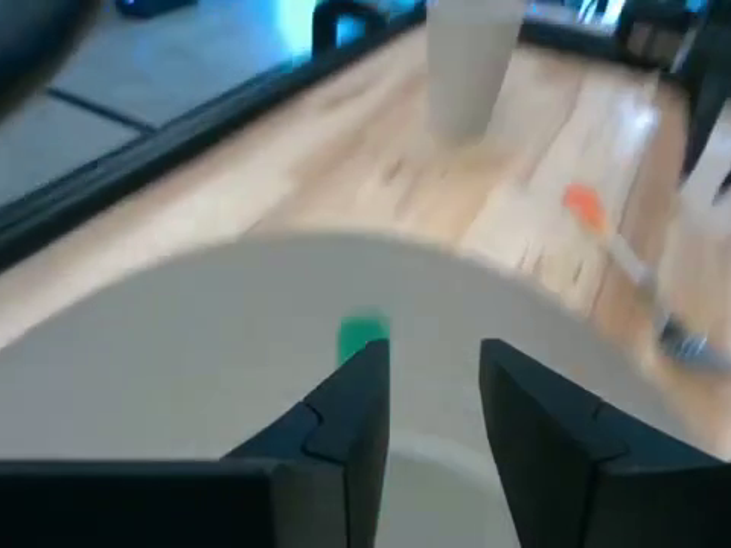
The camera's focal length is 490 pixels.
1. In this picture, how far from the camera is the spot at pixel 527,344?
277 millimetres.
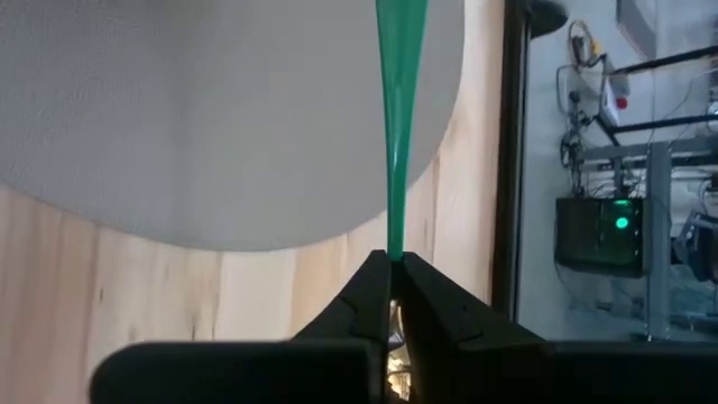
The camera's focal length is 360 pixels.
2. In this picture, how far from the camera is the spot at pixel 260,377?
37 millimetres.
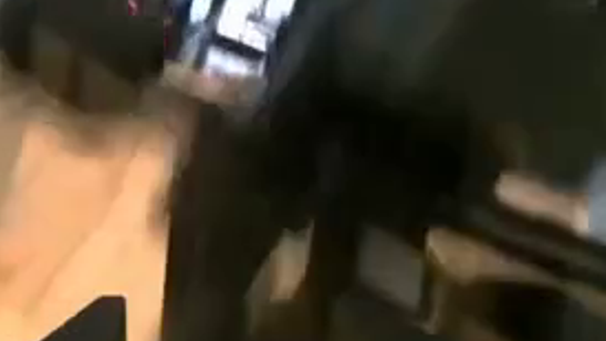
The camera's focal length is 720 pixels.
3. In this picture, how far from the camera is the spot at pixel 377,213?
179 millimetres.
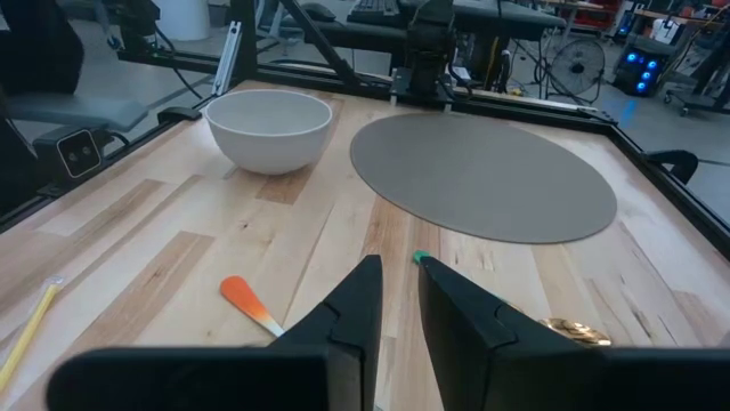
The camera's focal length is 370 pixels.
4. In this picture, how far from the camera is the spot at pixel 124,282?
300 millimetres.
